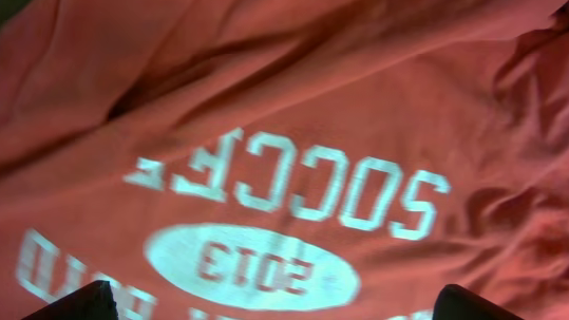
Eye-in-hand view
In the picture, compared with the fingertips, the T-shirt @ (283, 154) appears higher.
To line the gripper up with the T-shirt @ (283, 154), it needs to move 0.005 m right.
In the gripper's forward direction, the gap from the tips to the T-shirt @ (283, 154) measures 0.142 m.
